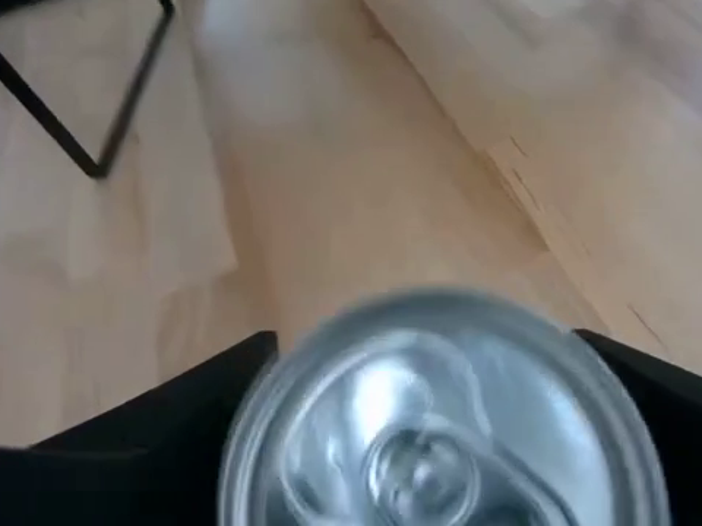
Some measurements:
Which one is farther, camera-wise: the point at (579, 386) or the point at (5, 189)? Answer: the point at (5, 189)
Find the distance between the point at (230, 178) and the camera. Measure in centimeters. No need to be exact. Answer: 28 centimetres
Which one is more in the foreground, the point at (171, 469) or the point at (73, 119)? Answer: the point at (171, 469)
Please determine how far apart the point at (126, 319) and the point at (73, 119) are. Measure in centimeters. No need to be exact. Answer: 19 centimetres
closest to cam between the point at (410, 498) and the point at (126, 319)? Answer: the point at (410, 498)
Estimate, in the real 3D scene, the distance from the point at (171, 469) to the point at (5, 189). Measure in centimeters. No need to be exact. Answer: 33 centimetres
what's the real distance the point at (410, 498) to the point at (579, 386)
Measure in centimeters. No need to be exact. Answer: 3 centimetres
